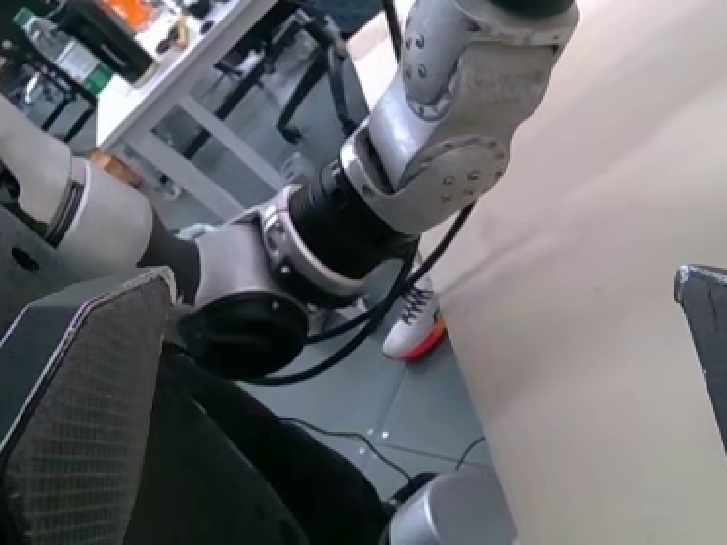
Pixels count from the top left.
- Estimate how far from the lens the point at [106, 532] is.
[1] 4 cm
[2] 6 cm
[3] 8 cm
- [3]
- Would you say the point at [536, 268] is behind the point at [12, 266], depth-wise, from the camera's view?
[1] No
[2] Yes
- [2]
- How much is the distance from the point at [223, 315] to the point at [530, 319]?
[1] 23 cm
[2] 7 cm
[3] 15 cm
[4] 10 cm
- [3]
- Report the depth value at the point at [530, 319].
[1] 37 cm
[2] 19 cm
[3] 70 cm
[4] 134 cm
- [1]
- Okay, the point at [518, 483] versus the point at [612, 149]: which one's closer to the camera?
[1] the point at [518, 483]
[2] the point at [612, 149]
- [1]
